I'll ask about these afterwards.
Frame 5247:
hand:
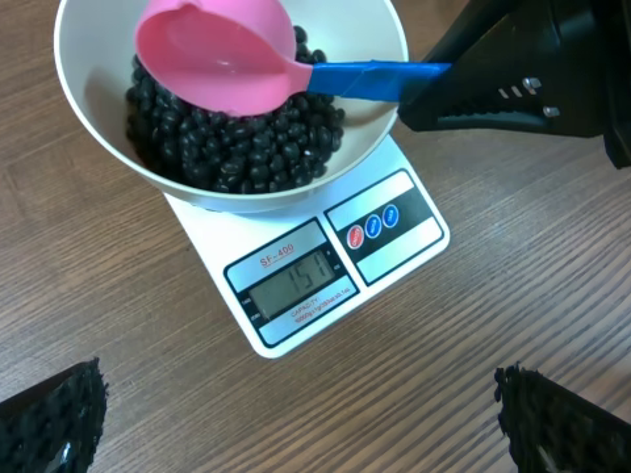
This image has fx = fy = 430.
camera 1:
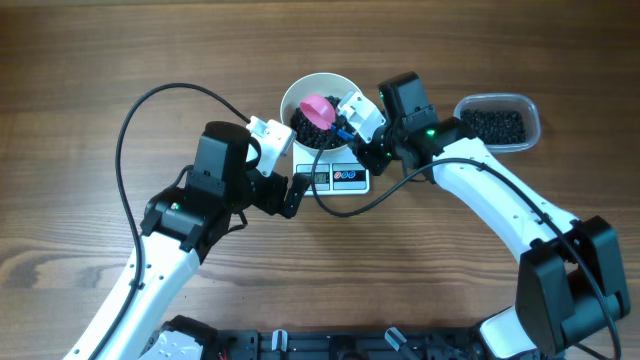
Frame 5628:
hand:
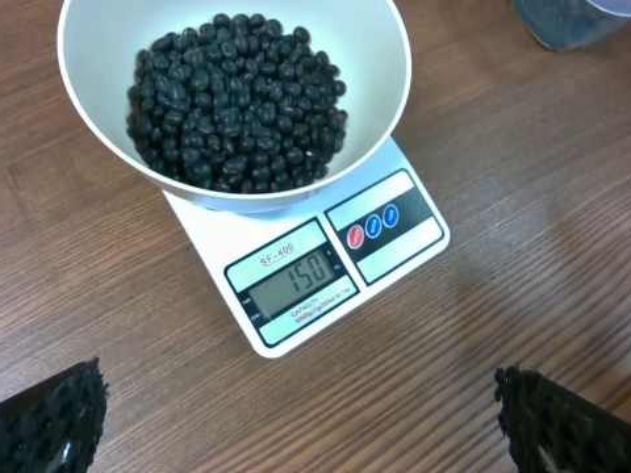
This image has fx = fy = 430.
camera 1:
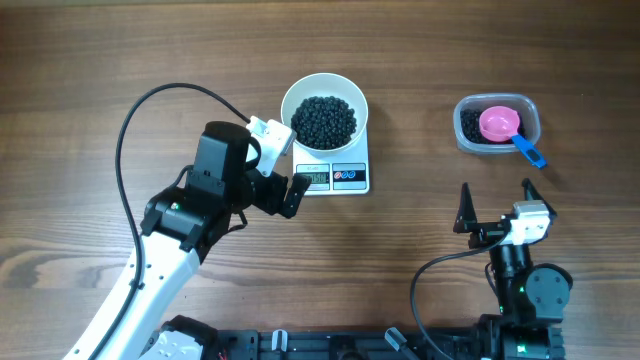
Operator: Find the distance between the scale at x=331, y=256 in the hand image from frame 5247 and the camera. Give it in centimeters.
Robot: 27.0 cm.
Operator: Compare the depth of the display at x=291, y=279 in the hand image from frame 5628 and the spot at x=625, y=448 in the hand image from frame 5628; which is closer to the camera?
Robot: The spot at x=625, y=448 in the hand image from frame 5628.
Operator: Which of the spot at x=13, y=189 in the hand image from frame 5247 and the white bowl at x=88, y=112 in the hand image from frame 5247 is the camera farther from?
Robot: The spot at x=13, y=189 in the hand image from frame 5247.
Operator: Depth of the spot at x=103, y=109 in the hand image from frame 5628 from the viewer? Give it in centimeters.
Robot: 21.0 cm.
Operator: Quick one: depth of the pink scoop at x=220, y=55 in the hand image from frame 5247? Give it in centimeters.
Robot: 19.6 cm.
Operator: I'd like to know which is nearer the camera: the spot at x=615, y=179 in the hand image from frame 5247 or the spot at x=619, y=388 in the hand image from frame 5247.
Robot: The spot at x=619, y=388 in the hand image from frame 5247.
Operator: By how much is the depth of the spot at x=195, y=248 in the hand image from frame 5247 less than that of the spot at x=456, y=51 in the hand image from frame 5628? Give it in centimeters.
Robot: 8.3 cm.
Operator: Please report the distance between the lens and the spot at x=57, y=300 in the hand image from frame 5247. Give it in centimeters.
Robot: 25.3 cm.
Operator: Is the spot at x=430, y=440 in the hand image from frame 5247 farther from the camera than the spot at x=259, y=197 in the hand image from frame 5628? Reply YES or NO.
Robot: YES.
